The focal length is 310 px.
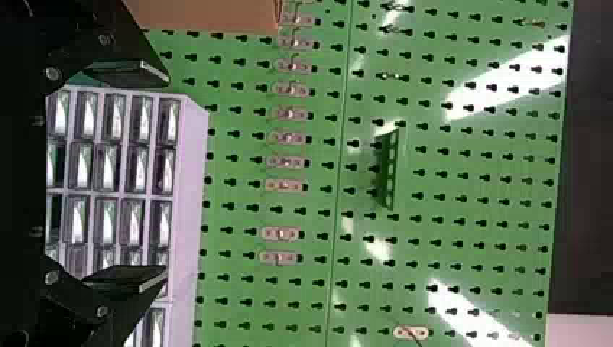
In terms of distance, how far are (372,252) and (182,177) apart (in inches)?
19.02

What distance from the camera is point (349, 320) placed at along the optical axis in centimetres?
78.6

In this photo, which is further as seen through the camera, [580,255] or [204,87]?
[580,255]

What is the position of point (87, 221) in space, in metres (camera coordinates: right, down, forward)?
(-0.402, 0.083, 0.563)

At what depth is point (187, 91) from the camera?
2.489 feet

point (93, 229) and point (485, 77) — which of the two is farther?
point (485, 77)

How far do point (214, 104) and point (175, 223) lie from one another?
322 mm

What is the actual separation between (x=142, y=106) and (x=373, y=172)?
530 mm

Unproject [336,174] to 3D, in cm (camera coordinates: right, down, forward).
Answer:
(7.0, -0.6, 78.0)

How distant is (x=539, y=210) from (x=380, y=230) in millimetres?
429

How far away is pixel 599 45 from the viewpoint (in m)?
1.80

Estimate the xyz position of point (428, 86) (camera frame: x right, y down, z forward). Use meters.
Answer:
(0.308, -0.231, 0.794)

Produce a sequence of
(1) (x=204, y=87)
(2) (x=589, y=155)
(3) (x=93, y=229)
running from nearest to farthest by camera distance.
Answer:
(3) (x=93, y=229), (1) (x=204, y=87), (2) (x=589, y=155)

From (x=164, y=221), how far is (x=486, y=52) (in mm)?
863

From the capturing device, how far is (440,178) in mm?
796

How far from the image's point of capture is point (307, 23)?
77.4 centimetres

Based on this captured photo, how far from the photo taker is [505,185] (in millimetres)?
806

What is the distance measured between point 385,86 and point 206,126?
17.80 inches

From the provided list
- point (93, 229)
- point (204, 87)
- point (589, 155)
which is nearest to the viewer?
point (93, 229)

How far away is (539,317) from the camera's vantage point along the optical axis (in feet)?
2.75

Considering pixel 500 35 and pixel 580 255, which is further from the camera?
pixel 580 255

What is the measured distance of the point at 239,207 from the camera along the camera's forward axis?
0.77 meters

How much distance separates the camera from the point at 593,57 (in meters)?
1.80
